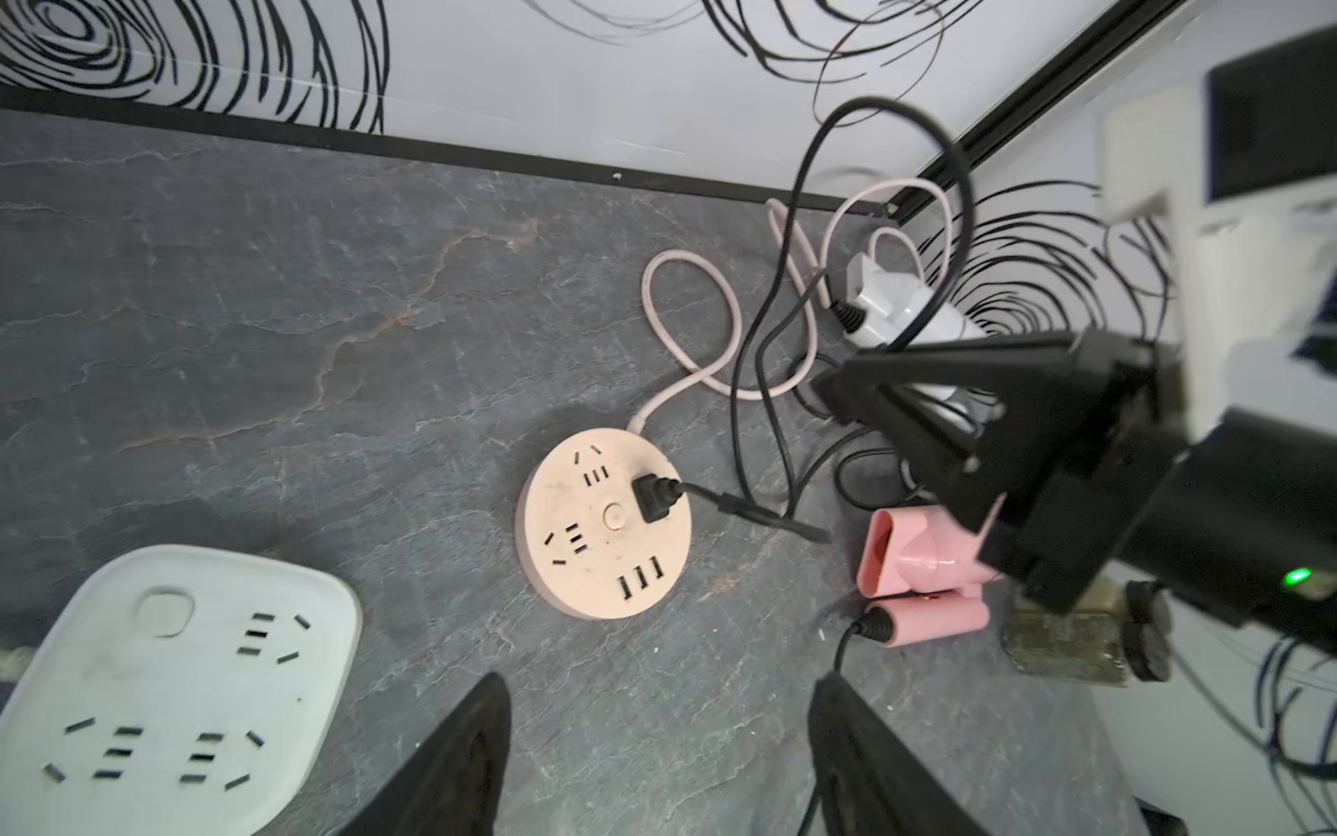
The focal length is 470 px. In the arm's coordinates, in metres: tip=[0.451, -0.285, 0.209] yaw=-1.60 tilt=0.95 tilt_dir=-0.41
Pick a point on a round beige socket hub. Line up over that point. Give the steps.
Round beige socket hub: pixel (601, 561)
Where the gripper would land: (498, 649)
Offset right in the image ≈ 0.048 m
Offset up in the image ≈ 0.043 m
Image right, in the arm's axes = (cos(yaw), sin(yaw)) = (cos(-1.60), sin(-1.60)) = (-0.029, -1.000)
Image up, in the arm's axes = (-sin(yaw), cos(yaw)) = (1.000, -0.029)
Move = offset right * image right + offset up * image up = 0.048 * (-0.029, -1.000) + 0.043 * (1.000, -0.029) = (0.042, -0.049) m
Target = tip + move = (0.451, -0.285) + (0.042, -0.049) = (0.493, -0.334) m
Length of the move = sqrt(0.042^2 + (-0.049)^2) = 0.065 m
Already lined up (within 0.02 m)? 0.065 >= 0.02, so no
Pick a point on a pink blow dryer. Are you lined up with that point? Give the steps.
Pink blow dryer: pixel (921, 552)
Where the gripper would land: (498, 649)
Offset right in the image ≈ 0.303 m
Offset up in the image ≈ 0.060 m
Image right, in the arm's axes = (cos(yaw), sin(yaw)) = (cos(-1.60), sin(-1.60)) = (-0.029, -1.000)
Image up, in the arm's axes = (-sin(yaw), cos(yaw)) = (1.000, -0.029)
Move = offset right * image right + offset up * image up = 0.303 * (-0.029, -1.000) + 0.060 * (1.000, -0.029) = (0.051, -0.305) m
Target = tip + move = (0.451, -0.285) + (0.051, -0.305) = (0.502, -0.590) m
Length of the move = sqrt(0.051^2 + (-0.305)^2) = 0.309 m
Lined up (within 0.02 m)? 0.309 >= 0.02, so no
